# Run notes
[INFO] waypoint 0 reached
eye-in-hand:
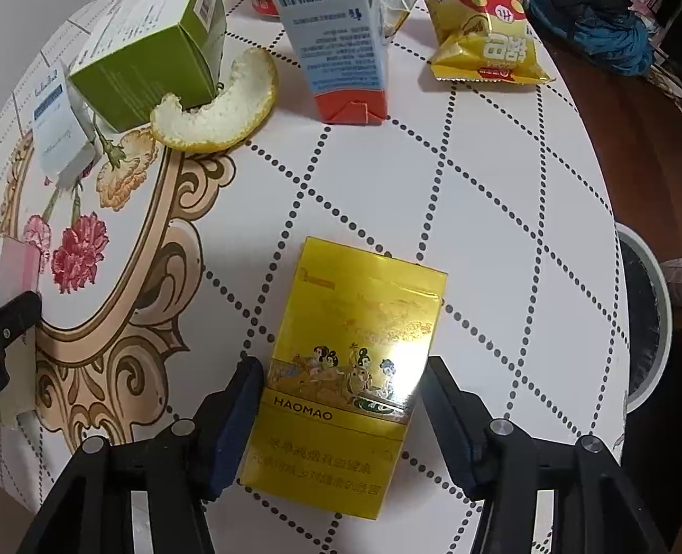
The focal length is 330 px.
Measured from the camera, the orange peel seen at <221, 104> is 13.9 centimetres away.
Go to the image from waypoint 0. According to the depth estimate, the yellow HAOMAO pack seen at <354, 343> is 10.3 centimetres from the camera.
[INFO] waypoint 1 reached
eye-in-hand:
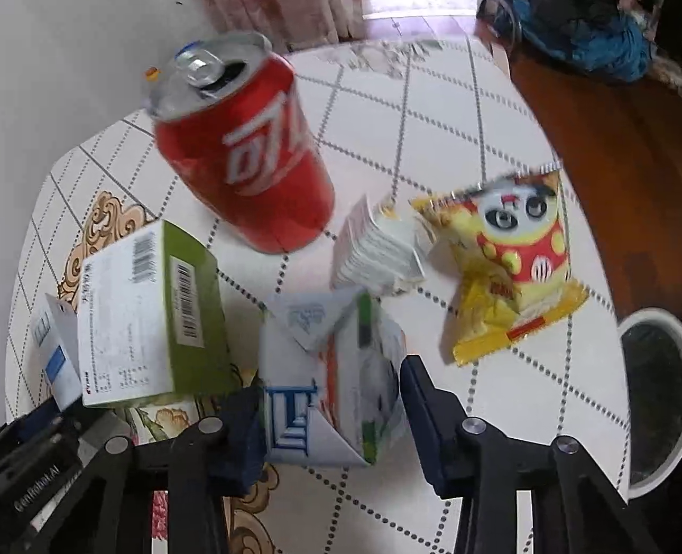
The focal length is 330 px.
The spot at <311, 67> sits 24.7 centimetres from the camera.
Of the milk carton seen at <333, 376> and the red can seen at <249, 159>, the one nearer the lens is the milk carton.
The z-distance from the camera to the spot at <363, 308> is 8.5 centimetres.
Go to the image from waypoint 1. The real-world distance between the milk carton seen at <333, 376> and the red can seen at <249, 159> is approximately 8.2 centimetres.
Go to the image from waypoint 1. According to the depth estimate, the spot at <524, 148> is 18.9 centimetres from the camera.
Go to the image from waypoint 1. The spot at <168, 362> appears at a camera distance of 12.1 centimetres.
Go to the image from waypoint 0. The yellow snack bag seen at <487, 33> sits 12.3 centimetres from the camera.
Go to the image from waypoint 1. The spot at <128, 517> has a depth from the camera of 4.2 centimetres.
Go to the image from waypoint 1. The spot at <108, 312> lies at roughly 13.4 centimetres from the camera.
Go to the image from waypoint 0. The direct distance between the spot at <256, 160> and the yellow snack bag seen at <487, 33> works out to 13.9 centimetres.
